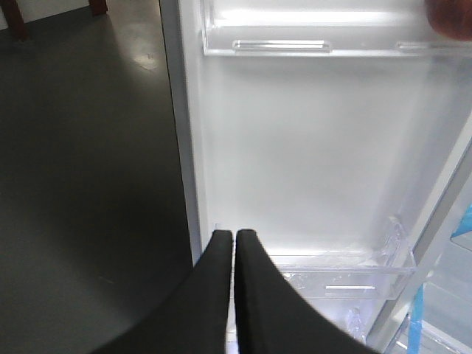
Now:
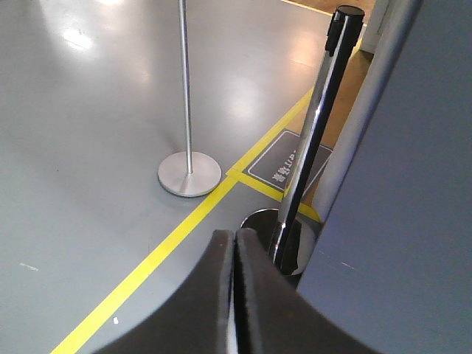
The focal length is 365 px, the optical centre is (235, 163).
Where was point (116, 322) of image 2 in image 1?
hidden
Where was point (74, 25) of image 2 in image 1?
[142, 50]
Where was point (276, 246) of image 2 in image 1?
hidden
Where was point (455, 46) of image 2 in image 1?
out of view
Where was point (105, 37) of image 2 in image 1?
hidden
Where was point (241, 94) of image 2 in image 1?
hidden
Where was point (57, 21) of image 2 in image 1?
[127, 47]
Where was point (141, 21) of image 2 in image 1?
hidden
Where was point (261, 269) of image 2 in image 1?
on the gripper
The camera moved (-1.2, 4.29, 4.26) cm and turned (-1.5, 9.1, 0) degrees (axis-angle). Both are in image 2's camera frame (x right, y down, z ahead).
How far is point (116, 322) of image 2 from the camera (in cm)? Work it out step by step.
Match in image 1: hidden, so can't triangulate
Depth by eye: about 107.3 cm
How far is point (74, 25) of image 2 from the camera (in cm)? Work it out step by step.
Match in image 1: (142, 50)
Lens distortion: small
Without the rotation = (142, 50) rotated by (1.5, -9.1, 0) degrees = (76, 33)
Shift in y = 33 - 25 = 8 px, too small to triangulate
Depth by eye: about 272.0 cm
